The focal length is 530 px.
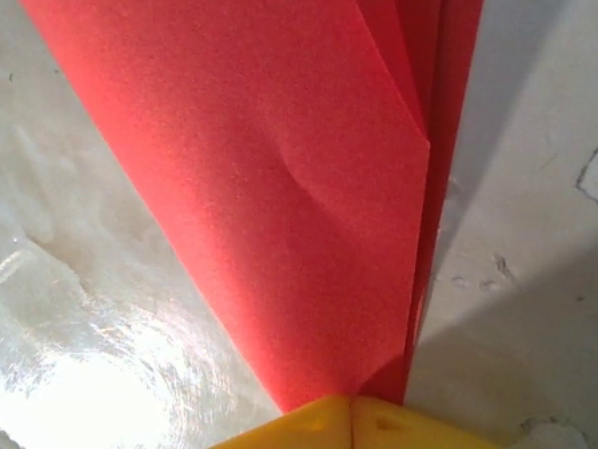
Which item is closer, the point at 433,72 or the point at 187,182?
the point at 433,72

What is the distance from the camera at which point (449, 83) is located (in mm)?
66

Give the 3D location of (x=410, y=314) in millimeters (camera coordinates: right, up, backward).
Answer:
(17, -14, -80)

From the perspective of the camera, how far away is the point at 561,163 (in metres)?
0.062

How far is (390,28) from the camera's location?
6.5 cm

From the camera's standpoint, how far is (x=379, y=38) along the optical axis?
6.6 cm

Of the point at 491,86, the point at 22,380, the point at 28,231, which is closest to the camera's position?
the point at 491,86

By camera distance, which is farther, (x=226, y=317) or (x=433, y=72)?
(x=226, y=317)

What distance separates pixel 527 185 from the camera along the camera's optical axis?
6.5cm

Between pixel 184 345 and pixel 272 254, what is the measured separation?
3.9 cm

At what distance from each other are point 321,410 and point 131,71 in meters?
0.064

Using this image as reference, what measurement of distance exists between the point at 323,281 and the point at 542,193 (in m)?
0.036

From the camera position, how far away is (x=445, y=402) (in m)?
0.082

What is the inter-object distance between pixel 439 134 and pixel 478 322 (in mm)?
28

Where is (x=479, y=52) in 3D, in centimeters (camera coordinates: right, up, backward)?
(2.3, 2.1, -6.3)

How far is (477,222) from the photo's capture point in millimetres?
70

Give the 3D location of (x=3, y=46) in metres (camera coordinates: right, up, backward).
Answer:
(-0.063, 0.038, -0.118)

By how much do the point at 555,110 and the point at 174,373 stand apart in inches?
3.75

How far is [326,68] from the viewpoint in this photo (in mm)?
71

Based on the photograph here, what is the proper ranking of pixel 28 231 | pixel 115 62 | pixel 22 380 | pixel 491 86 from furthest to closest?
pixel 22 380
pixel 28 231
pixel 115 62
pixel 491 86

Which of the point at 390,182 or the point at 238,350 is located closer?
the point at 390,182

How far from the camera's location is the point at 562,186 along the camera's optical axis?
0.062m

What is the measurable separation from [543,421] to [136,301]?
0.085 metres
